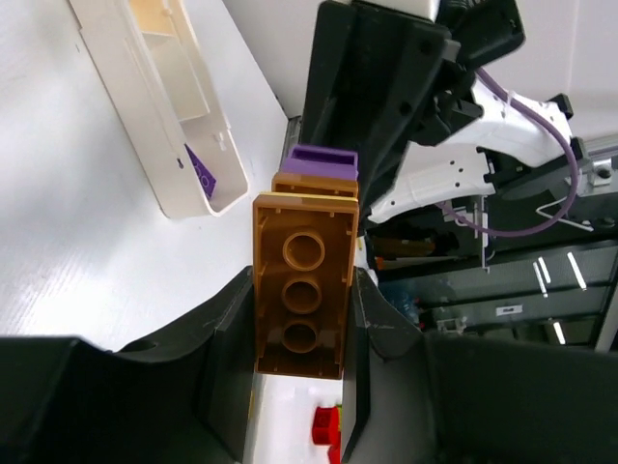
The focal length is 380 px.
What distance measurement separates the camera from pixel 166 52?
41.1cm

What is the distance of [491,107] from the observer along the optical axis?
0.381 m

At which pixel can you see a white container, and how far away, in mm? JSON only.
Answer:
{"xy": [159, 106], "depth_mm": 342}

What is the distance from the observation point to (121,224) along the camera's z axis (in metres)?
0.342

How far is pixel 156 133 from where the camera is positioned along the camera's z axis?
356 millimetres

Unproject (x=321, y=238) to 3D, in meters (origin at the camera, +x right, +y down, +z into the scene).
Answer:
(0.004, 0.001, 0.119)

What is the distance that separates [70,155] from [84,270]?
0.096 m

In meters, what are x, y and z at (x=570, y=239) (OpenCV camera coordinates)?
(2.816, 0.040, 4.049)

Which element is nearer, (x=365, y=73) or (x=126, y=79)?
(x=365, y=73)

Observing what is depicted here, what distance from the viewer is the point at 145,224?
1.211ft

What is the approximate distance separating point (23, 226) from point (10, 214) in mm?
12

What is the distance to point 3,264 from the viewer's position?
247 mm

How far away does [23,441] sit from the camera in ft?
0.097

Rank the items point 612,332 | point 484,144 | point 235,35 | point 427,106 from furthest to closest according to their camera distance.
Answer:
point 612,332
point 235,35
point 484,144
point 427,106

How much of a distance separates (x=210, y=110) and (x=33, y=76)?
6.71 inches

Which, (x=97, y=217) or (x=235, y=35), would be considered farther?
(x=235, y=35)

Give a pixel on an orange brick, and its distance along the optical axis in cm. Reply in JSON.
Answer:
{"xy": [304, 251], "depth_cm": 12.2}

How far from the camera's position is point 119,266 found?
33.1 centimetres

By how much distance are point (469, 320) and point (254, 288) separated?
16.237 feet

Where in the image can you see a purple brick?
(202, 174)
